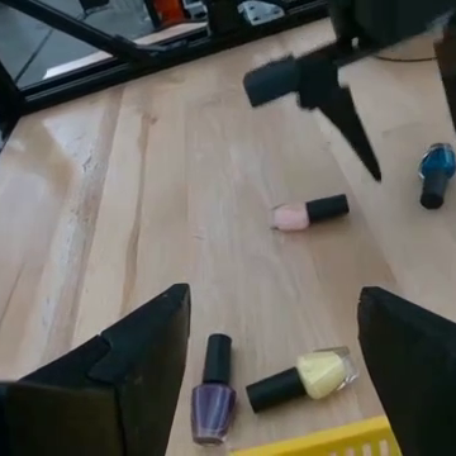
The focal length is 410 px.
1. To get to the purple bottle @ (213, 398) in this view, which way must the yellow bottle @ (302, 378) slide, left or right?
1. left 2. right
1. left
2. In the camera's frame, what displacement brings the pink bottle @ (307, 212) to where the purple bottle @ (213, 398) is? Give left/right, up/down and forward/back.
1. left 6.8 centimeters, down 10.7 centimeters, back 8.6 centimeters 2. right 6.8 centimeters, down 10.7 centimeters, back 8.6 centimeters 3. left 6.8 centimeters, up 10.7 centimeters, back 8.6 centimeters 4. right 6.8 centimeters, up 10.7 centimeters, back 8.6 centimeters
1. left 6.8 centimeters, down 10.7 centimeters, back 8.6 centimeters
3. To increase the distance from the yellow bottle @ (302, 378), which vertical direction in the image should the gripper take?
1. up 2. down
1. up
